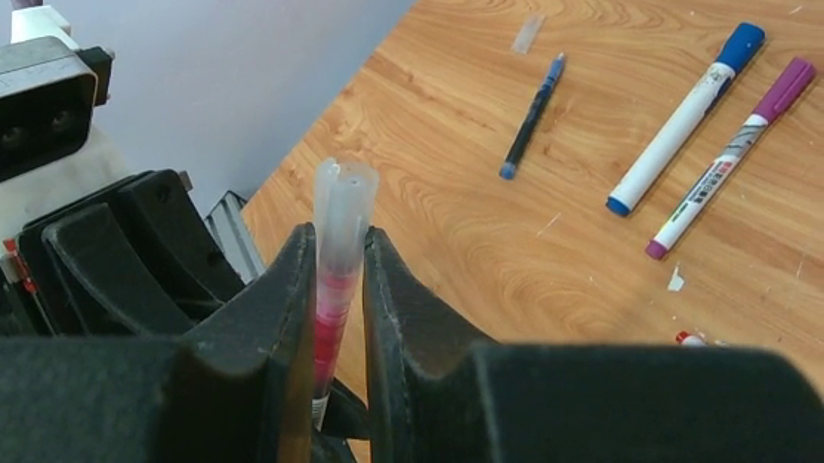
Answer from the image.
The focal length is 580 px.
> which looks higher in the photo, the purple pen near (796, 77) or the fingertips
the purple pen near (796, 77)
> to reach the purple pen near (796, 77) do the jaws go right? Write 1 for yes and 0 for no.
1
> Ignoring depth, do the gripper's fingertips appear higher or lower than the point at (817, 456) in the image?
higher
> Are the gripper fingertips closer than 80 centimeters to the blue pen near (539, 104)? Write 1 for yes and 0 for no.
1
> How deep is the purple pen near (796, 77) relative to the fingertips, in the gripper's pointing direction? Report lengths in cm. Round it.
16
